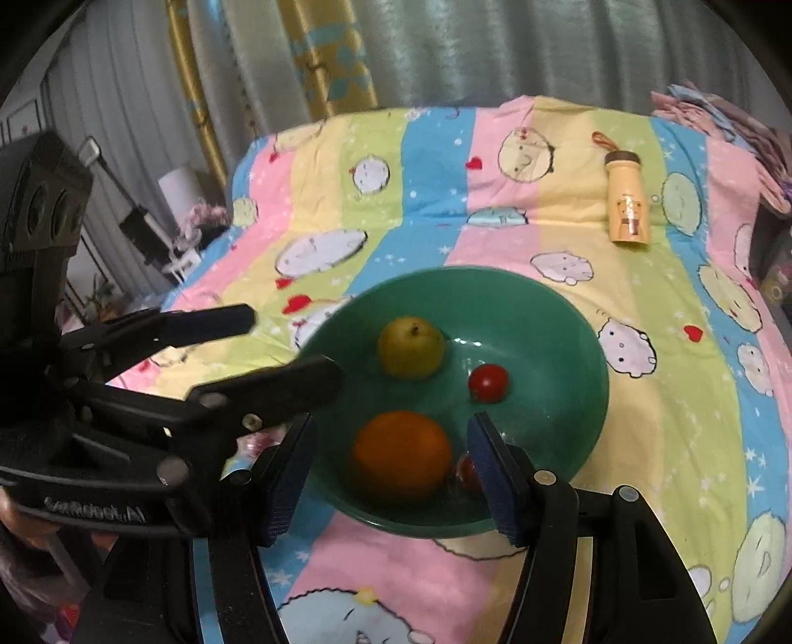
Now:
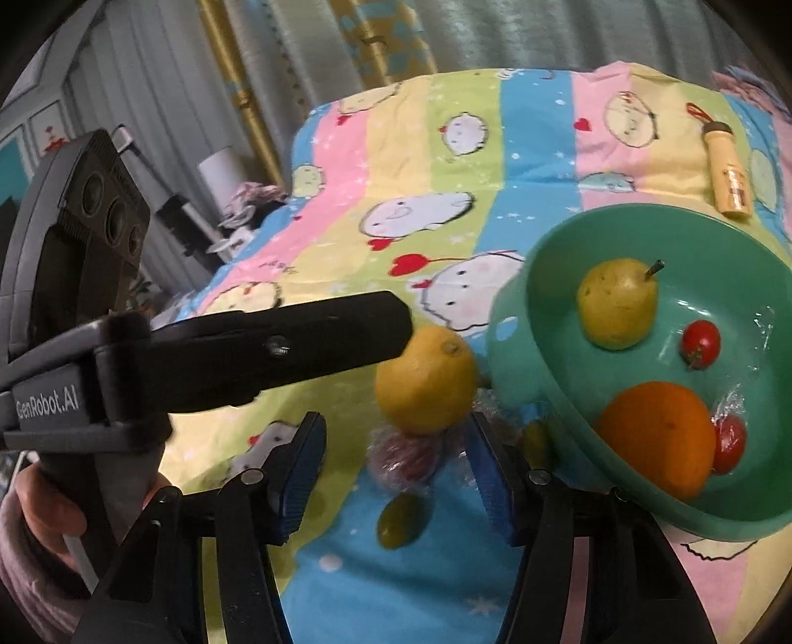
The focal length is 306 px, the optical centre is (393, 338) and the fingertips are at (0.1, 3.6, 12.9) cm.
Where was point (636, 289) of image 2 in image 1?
[404, 343]
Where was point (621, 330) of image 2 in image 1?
[398, 371]
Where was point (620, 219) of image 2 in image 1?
[425, 281]
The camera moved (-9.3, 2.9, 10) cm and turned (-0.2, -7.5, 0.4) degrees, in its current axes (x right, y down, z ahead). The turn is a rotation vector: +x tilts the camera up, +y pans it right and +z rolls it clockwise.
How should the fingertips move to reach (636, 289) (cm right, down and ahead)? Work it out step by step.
Same point in image 1: (404, 343)
Lens distortion: too large to triangulate
Depth by eye: about 12.4 cm
Right of the camera: about 13.1 cm
Down from the camera: about -2.6 cm
From the fingertips = (right, down, depth) - fingertips = (13.1, -2.6, 12.4) - (0.1, 3.6, 12.9) = (13.0, -6.2, -0.5) cm
Between the fingers? no
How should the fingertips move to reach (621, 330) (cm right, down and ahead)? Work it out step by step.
Same point in image 1: (398, 371)
Lens distortion: too large to triangulate
Depth by eye: about 13.9 cm
Right of the camera: about 13.1 cm
Down from the camera: about -0.5 cm
From the fingertips = (right, down, depth) - fingertips = (13.1, -0.5, 13.9) - (0.1, 3.6, 12.9) = (13.0, -4.1, 1.0) cm
Between the fingers? no
